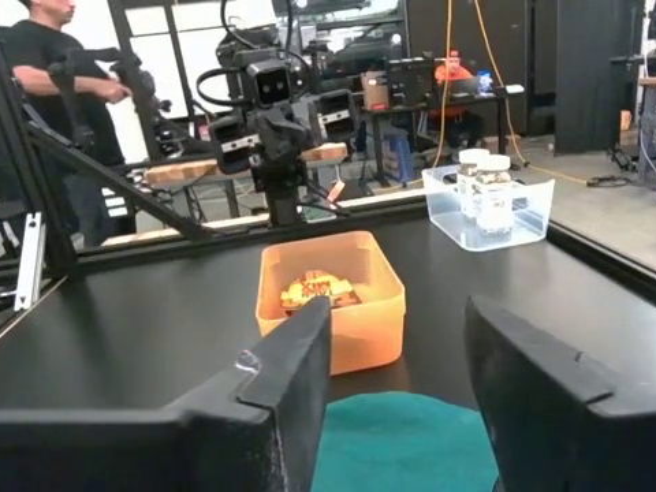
<question>Tell me the distance between the spot at 387,160 and the spot at 49,331. [feet] Number only.</question>
<answer>13.5</answer>
<question>Tell me the distance between the spot at 448,116 and the spot at 140,153. [feet] Number only.</question>
<answer>10.5</answer>
<question>Tell me the distance between the spot at 509,365 and the spot at 566,44. [feet] Number only.</question>
<answer>17.1</answer>
<question>How far does the spot at 387,160 lie from the point of view of this shot? [feet] Number only.</question>
<answer>14.6</answer>
<question>camera to the spot at 116,58 distance pls
[feet] Number only.</question>
<answer>6.2</answer>
<question>In this photo, does the spot at 509,365 lie less than 0.1 feet from the point the shot was taken from? Return a boolean.</question>
<answer>false</answer>
